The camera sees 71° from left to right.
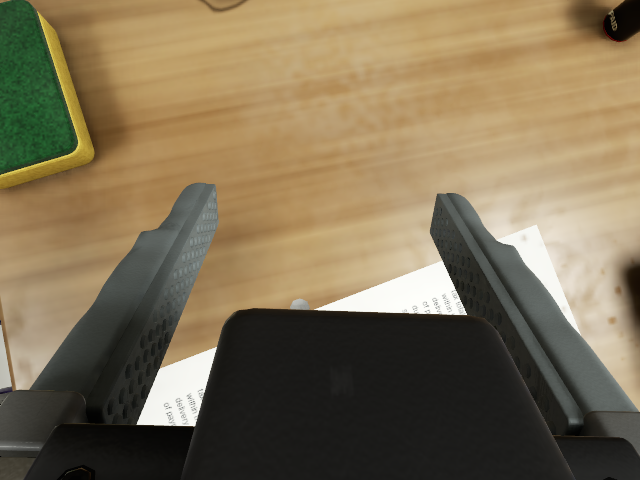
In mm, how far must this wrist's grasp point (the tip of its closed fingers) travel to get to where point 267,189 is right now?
132

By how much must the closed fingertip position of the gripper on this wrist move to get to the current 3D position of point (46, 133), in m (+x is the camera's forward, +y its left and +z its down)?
(0.085, 0.157, -0.048)

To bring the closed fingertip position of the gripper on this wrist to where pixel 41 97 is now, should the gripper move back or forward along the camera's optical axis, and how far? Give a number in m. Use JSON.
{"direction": "forward", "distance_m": 0.086}

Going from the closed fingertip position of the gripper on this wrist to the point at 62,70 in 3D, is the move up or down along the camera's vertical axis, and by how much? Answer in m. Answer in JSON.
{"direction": "up", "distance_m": 0.092}

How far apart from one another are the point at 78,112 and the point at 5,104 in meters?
0.037

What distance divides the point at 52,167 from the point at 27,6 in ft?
0.302

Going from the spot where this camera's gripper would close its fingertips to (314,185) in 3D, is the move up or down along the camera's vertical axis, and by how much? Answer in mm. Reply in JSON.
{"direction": "up", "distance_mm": 24}

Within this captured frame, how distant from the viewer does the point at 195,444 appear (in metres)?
0.036

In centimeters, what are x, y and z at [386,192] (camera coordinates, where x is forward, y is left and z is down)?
(30.0, -4.5, -3.2)

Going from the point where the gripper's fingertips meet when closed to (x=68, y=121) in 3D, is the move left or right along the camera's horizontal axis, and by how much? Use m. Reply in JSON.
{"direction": "left", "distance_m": 0.146}

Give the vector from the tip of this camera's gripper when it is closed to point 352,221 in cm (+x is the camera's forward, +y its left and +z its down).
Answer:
(12.8, -1.9, 0.0)

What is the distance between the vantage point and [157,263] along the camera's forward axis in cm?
11.4

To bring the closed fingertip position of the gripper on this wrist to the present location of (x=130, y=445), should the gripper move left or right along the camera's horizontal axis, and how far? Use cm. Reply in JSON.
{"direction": "left", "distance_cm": 2.7}

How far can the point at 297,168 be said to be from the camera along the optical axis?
296 millimetres

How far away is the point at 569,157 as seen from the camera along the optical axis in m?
0.313

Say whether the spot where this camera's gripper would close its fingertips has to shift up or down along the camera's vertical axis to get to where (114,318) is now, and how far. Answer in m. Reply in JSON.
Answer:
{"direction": "down", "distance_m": 0.028}

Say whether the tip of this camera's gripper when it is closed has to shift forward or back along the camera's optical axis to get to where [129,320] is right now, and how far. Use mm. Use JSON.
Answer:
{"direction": "back", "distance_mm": 73}

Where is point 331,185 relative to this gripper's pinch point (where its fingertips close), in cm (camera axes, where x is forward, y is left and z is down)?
(12.9, -0.5, -2.4)

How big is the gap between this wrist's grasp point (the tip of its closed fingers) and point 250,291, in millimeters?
135
